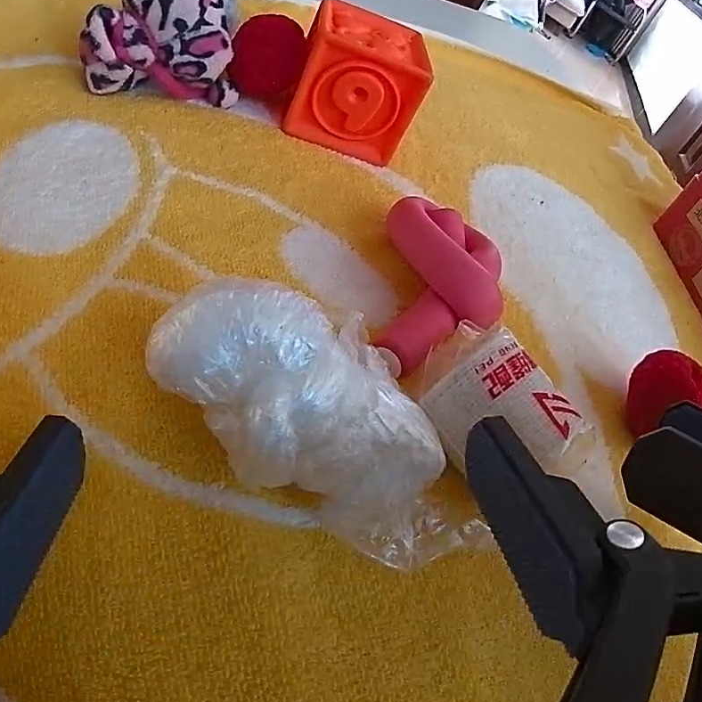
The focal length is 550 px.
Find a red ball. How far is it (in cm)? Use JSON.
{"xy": [266, 55], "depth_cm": 22.6}
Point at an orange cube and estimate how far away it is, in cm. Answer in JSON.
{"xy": [355, 86], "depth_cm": 22.1}
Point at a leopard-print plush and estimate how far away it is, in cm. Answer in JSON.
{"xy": [159, 37], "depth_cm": 20.5}
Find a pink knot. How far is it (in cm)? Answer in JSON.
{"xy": [444, 269], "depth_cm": 17.2}
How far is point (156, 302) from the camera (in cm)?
16.0
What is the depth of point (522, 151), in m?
0.313
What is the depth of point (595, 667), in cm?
4.6
